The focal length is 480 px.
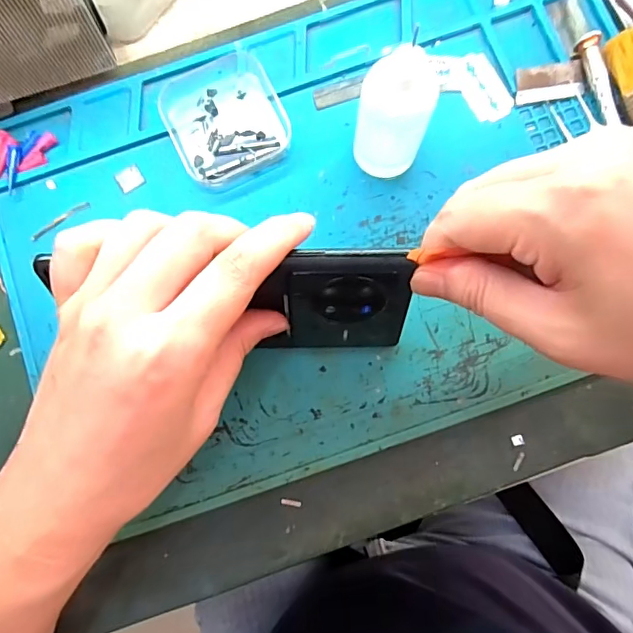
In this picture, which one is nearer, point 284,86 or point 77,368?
point 77,368

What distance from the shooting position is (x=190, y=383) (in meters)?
0.174

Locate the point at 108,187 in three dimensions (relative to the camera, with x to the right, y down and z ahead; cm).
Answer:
(-12.2, -7.5, 27.5)

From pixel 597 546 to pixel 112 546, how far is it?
1.446 feet

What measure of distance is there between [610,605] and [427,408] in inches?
13.66

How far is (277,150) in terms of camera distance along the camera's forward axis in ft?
0.900

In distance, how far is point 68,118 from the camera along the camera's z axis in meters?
0.279

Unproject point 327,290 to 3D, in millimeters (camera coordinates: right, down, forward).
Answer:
(4, -11, 215)

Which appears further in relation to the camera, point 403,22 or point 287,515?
point 403,22

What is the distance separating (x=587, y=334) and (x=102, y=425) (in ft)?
0.545

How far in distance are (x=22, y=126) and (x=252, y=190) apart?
142mm

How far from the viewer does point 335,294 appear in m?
0.216

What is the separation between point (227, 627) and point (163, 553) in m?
0.261

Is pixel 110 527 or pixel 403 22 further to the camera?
pixel 403 22

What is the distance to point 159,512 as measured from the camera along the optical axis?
24.9 centimetres

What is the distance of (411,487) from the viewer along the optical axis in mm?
253

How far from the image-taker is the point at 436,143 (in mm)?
280

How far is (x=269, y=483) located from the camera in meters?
0.251

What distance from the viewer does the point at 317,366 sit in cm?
26.1

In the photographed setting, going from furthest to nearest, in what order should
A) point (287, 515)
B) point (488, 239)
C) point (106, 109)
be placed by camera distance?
point (106, 109) > point (287, 515) > point (488, 239)

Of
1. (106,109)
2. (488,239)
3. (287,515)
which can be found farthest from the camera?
(106,109)

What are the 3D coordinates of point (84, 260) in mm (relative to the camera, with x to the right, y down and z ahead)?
(-91, -22, 184)

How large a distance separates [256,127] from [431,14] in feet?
0.406
